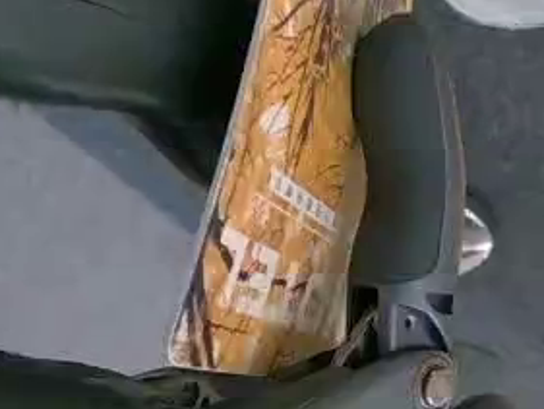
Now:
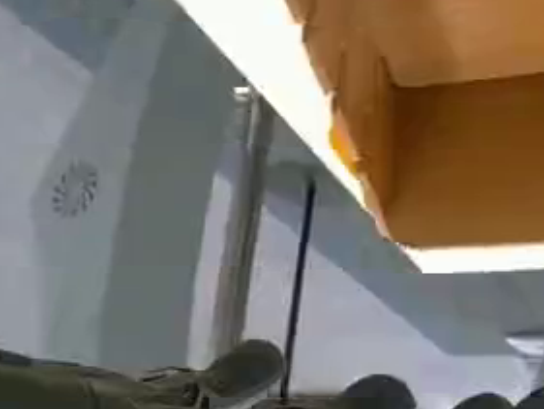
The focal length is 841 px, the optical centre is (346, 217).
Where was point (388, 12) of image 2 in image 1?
out of view
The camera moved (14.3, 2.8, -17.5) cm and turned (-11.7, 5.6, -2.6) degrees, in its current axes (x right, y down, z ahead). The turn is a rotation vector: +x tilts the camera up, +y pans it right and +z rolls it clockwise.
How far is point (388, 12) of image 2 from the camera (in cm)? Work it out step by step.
Match in image 1: out of view, so can't triangulate
Estimated depth ≈ 28.1 cm
